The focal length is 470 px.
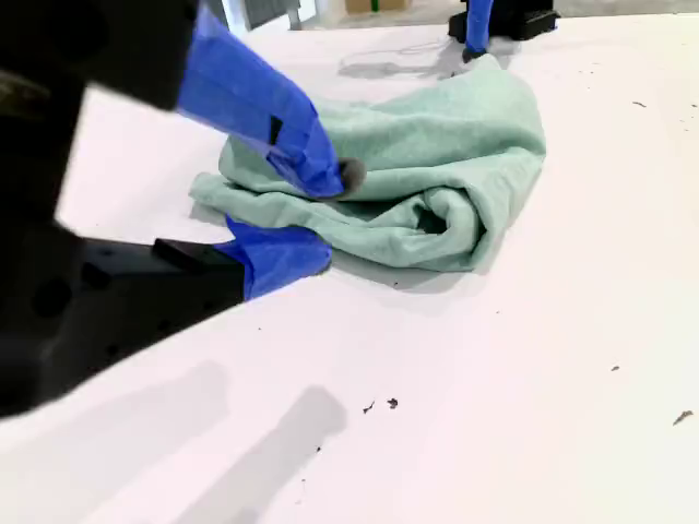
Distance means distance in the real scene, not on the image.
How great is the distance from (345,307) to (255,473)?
68 millimetres

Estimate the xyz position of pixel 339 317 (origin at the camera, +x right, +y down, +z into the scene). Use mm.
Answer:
(-13, 26, 169)

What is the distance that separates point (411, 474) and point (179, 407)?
0.236 ft

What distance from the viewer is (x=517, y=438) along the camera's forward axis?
0.126 meters

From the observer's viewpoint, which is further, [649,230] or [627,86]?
[627,86]

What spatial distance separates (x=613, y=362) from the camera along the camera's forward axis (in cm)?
14.4

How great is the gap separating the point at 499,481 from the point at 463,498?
0.40 inches

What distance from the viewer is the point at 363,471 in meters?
0.122

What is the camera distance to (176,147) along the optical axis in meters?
0.326

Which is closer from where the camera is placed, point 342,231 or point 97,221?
point 342,231

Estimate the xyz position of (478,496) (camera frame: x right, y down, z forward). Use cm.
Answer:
(2.5, 6.4, 11.4)

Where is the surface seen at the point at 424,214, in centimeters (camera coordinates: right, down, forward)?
(2.0, -1.7, 18.9)

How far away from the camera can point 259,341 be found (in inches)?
6.40

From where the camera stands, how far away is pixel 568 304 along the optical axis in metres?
0.166

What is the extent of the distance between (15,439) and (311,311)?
9.3cm

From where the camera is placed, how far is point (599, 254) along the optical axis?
0.188 meters

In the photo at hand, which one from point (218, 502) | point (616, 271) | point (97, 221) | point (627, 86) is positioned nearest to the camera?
point (218, 502)

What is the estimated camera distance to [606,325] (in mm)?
156

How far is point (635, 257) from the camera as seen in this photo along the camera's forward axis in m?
0.185

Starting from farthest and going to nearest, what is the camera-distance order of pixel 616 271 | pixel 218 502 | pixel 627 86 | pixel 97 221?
pixel 627 86 → pixel 97 221 → pixel 616 271 → pixel 218 502

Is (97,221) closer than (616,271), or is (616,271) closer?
(616,271)

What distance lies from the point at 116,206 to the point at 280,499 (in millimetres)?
204

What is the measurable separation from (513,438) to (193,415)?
91mm
